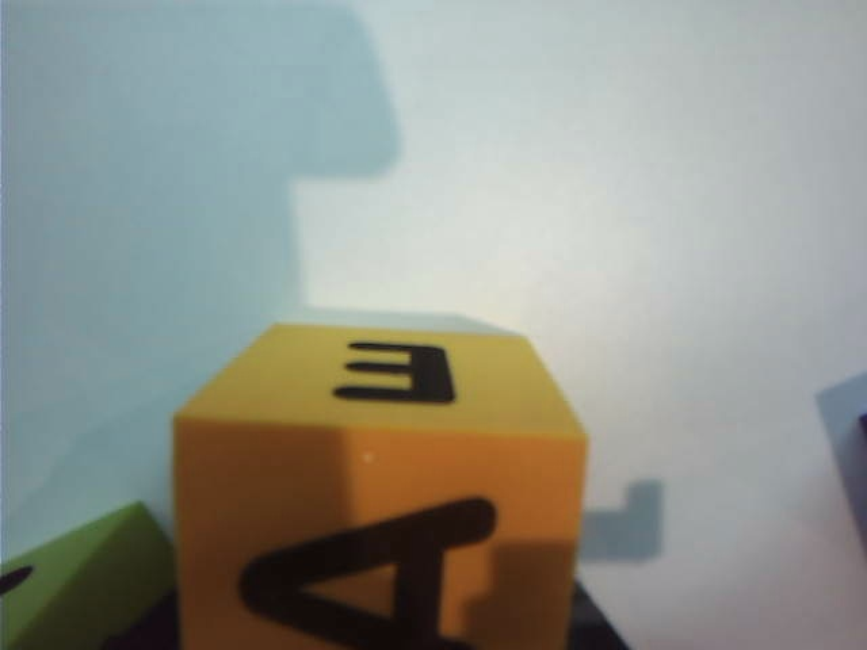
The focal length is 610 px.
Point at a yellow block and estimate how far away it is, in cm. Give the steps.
Pixel: (381, 481)
Endpoints: (175, 487), (581, 487)
Size in pixels = 581 − 175 = 406 px
True size ≈ 4.3 cm
Distance = focal length × true size / size in pixels = 610 × 4.3 / 406 = 6.5 cm
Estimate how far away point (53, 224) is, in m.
0.111
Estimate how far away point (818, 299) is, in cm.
12.1
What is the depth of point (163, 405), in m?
0.119
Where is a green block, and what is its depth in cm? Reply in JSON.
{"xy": [98, 576], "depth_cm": 10.1}
